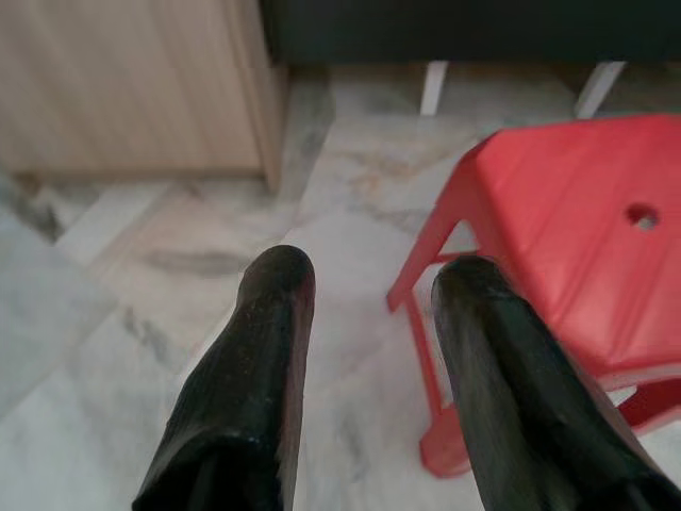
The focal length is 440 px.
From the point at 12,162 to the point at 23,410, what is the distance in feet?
1.568

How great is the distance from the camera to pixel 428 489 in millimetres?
654

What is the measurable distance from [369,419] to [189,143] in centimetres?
59.1

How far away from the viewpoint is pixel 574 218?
1.274 ft

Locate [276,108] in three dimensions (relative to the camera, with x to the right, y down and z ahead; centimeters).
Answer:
(-14.8, -30.8, 90.0)

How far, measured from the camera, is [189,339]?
30.59 inches

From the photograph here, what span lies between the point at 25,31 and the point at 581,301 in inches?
30.80

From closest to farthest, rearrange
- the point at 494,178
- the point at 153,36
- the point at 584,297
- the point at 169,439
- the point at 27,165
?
the point at 169,439 → the point at 584,297 → the point at 494,178 → the point at 153,36 → the point at 27,165

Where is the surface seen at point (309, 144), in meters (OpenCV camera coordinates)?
(-0.089, -0.262, 1.016)

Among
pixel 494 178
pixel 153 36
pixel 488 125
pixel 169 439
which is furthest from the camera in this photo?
pixel 488 125

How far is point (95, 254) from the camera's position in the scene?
2.831 feet

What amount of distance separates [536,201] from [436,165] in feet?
2.002

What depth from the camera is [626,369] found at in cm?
32.3

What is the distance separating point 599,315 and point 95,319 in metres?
0.811

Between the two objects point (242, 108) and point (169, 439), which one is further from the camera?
point (242, 108)

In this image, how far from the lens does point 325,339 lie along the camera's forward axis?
0.776m

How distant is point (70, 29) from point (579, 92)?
1.127m

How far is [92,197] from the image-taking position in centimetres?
92.9

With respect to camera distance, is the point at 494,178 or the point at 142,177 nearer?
the point at 494,178

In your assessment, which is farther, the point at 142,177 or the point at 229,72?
the point at 142,177

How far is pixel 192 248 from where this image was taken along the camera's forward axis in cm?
87.1

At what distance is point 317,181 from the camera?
0.961 metres

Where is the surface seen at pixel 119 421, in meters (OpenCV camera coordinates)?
(-0.376, 0.273, 0.707)
